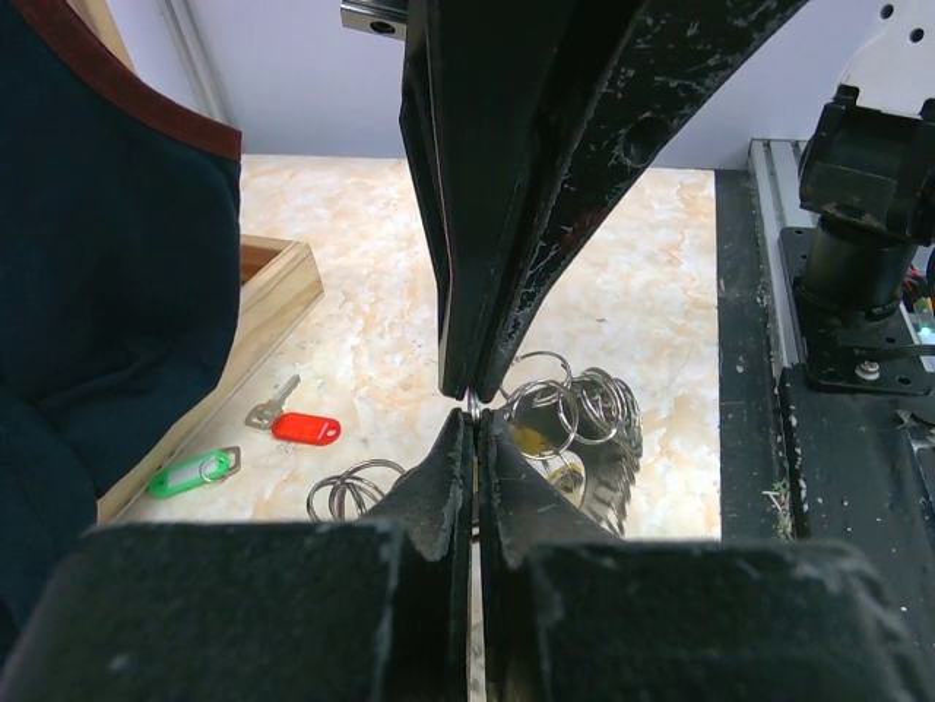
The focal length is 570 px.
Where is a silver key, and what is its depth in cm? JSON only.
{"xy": [260, 417], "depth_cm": 39.5}
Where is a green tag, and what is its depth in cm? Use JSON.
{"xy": [219, 464], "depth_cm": 36.3}
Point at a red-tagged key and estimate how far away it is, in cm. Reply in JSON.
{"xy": [297, 427], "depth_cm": 38.1}
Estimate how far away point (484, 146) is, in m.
0.094
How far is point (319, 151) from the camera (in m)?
0.839
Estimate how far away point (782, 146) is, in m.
0.639
